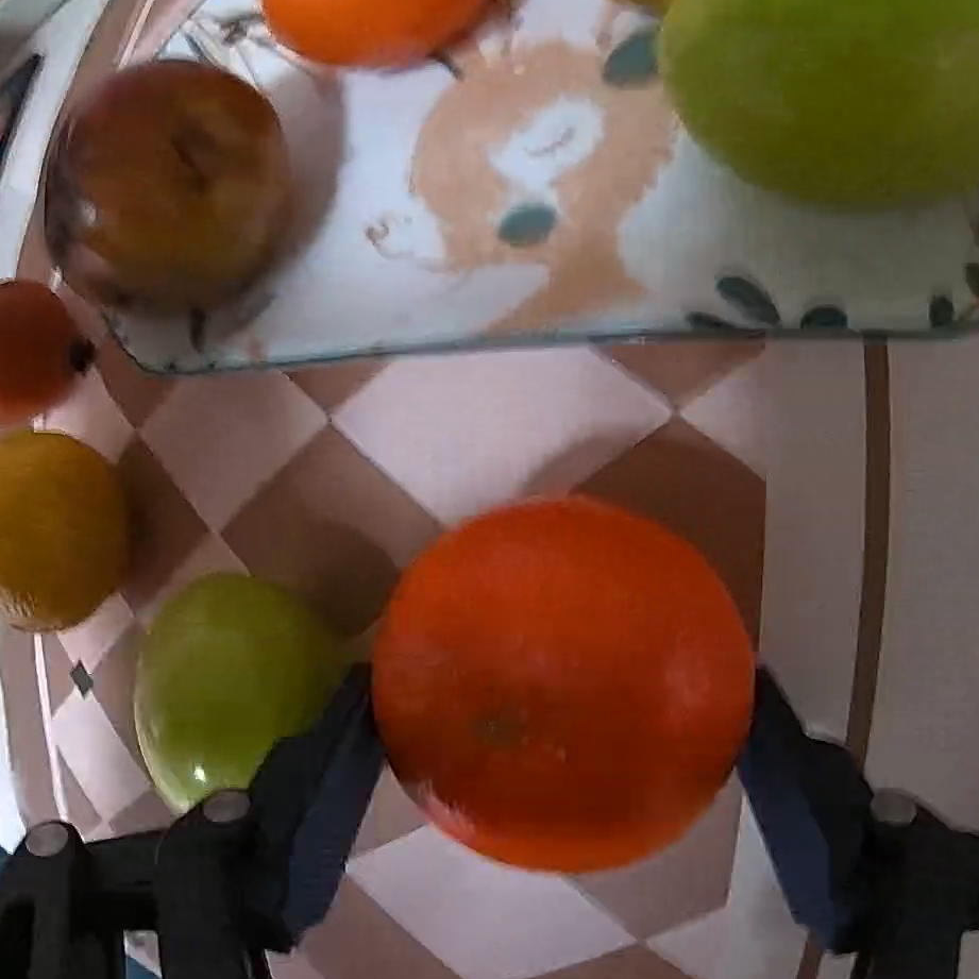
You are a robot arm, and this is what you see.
1. Does the big orange @ (563, 664) measure wider than 41 mm across? Return a boolean.
True
2. Which sits closer to the camera, the big orange @ (563, 664) or the green apple @ (239, 669), in this frame?
The big orange.
3. Distance, the green apple @ (239, 669) to the plate @ (517, 189)?
About 113 mm.
